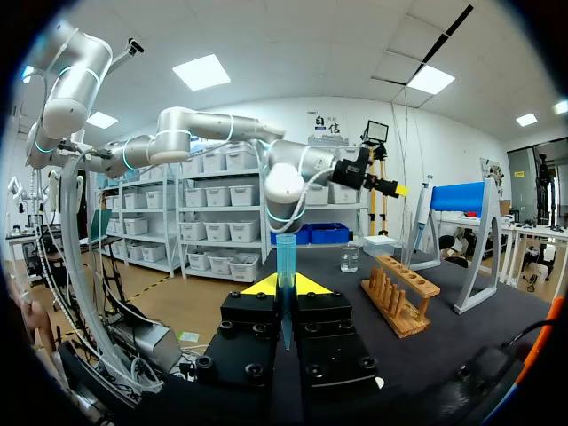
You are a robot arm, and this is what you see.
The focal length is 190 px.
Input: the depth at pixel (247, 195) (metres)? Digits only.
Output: 2.096
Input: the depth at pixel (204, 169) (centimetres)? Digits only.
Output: 212.1
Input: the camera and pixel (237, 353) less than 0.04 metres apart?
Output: no
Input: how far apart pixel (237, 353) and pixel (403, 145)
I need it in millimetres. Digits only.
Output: 3186
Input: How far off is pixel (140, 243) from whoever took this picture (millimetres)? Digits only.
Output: 2451
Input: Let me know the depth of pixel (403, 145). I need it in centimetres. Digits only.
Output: 244.1
